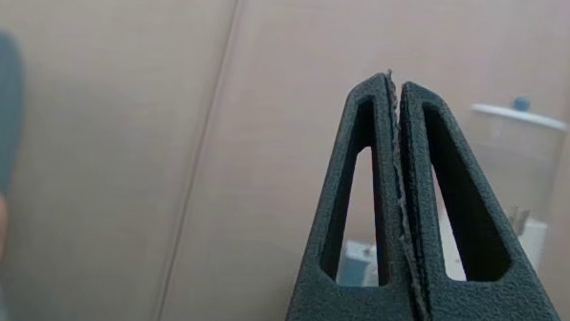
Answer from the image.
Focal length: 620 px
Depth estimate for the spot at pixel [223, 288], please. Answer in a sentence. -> Looking through the camera, the spot at pixel [223, 288] is about 155 centimetres away.
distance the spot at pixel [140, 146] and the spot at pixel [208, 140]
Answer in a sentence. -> From the spot at pixel [140, 146] to the spot at pixel [208, 140] it is 16 centimetres.
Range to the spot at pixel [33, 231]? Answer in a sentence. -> Relative to the camera, the spot at pixel [33, 231] sits at a depth of 151 centimetres.
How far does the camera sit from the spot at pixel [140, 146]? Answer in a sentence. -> The spot at pixel [140, 146] lies at roughly 148 centimetres from the camera.
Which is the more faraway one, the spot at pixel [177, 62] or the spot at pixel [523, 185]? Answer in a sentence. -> Measured from the camera, the farther of the spot at pixel [177, 62] and the spot at pixel [523, 185] is the spot at pixel [177, 62].
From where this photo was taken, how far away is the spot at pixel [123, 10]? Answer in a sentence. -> The camera is separated from the spot at pixel [123, 10] by 142 centimetres.
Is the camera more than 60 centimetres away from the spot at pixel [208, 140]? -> Yes.
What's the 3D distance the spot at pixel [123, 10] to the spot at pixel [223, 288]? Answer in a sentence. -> Going straight from the spot at pixel [123, 10] to the spot at pixel [223, 288] covers 70 centimetres.
